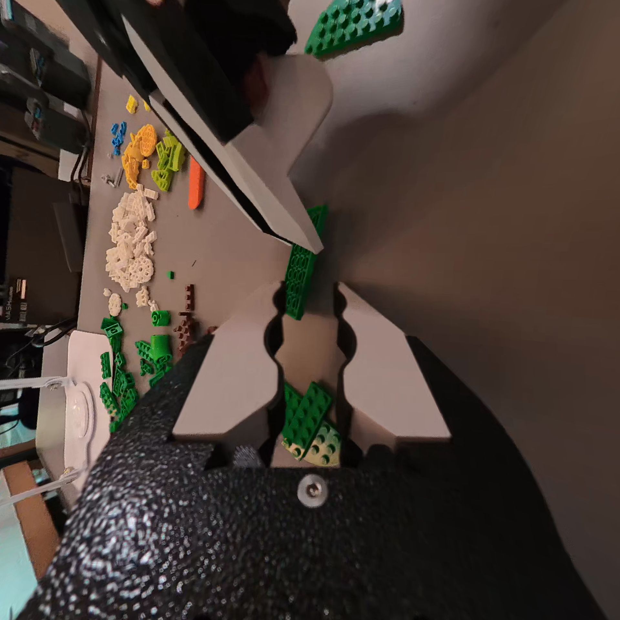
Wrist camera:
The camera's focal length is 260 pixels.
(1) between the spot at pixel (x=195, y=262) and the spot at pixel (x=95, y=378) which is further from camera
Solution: The spot at pixel (x=95, y=378)
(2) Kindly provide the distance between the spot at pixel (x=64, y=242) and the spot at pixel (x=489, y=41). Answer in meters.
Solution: 0.525 meters
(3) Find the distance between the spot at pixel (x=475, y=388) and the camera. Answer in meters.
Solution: 0.116 meters
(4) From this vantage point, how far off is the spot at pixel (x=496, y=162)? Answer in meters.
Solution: 0.114 meters
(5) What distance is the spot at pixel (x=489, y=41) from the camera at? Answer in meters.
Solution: 0.117 meters
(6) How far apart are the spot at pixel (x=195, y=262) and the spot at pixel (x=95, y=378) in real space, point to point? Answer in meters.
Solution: 0.255 meters
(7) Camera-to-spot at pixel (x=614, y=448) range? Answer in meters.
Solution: 0.092 meters
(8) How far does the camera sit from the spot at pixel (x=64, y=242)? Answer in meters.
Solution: 0.389 meters
